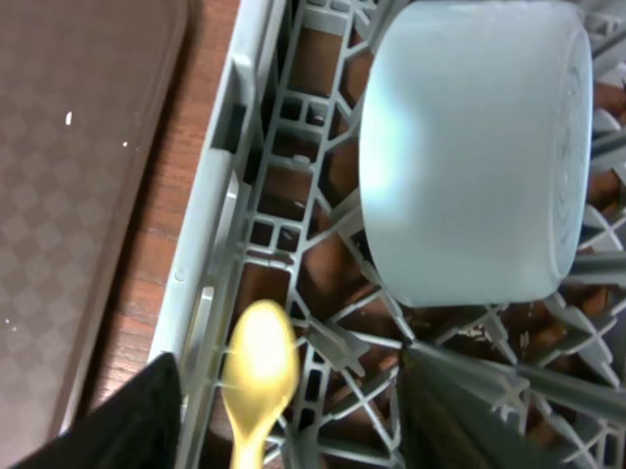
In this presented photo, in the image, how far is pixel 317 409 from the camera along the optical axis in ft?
0.66

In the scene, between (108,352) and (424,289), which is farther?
(108,352)

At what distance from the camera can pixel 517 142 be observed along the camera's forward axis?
0.12 metres

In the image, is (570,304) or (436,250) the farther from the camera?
(570,304)

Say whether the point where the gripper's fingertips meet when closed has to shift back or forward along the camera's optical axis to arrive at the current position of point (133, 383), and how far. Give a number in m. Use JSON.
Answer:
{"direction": "back", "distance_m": 0.022}

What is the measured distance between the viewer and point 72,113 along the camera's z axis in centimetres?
21.7

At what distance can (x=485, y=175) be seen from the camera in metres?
0.12

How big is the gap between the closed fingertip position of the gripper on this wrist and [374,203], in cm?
6.1

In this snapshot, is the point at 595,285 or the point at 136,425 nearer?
the point at 136,425

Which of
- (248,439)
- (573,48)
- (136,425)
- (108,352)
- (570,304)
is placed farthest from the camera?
(570,304)

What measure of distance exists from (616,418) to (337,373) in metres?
0.11

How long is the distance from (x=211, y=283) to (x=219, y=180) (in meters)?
0.04

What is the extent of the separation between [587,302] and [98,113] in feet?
0.92

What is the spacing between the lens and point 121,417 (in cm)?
6.3

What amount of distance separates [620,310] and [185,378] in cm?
21.8

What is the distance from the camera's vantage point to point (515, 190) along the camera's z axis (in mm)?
123

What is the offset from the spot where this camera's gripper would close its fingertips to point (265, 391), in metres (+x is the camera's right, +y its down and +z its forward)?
(-0.011, 0.027, 0.070)

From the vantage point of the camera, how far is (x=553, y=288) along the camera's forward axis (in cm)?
14.4

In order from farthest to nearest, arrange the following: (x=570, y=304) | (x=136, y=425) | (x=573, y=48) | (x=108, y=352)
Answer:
(x=570, y=304), (x=108, y=352), (x=573, y=48), (x=136, y=425)

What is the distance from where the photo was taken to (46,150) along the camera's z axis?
21.3cm

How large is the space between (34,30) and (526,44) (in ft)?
0.79

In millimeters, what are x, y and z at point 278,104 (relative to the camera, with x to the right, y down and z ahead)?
(-18, -67, 217)

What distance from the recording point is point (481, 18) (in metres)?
0.13

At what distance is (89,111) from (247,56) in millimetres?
132

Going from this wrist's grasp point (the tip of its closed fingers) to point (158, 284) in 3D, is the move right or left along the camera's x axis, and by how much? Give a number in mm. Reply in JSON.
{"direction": "left", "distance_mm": 72}

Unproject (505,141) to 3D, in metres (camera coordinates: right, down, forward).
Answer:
(0.053, -0.026, 0.121)

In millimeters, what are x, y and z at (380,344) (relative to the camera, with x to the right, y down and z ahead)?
(33, 54, 211)
